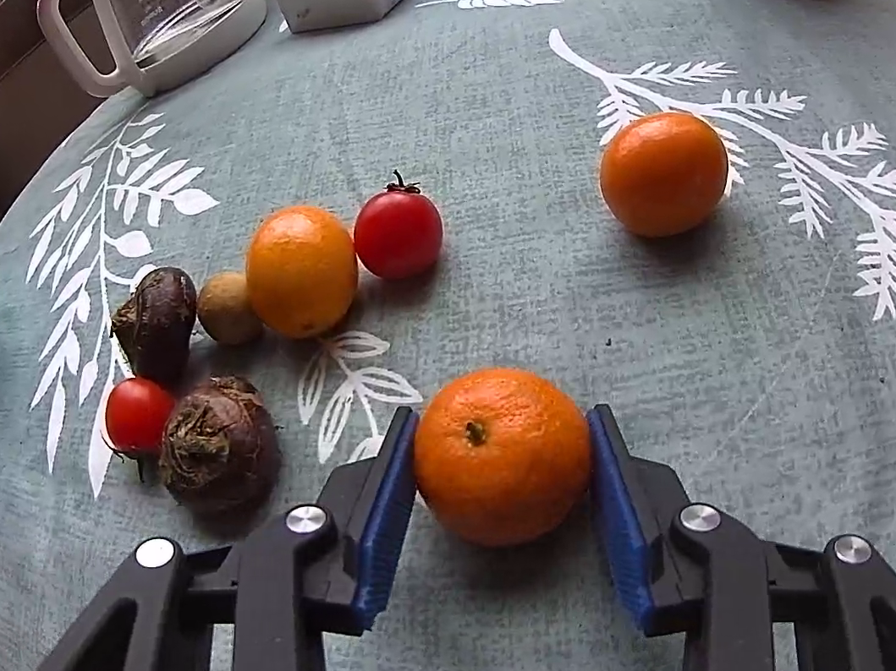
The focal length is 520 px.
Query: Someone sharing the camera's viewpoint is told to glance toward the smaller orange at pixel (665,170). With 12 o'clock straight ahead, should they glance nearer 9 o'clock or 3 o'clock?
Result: 3 o'clock.
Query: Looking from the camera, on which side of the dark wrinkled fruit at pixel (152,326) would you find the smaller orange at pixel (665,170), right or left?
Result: Right.
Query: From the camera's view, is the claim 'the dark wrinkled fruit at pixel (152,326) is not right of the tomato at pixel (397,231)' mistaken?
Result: No.
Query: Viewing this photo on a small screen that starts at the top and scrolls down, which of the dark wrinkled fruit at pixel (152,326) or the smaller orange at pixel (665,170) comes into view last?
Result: The dark wrinkled fruit.
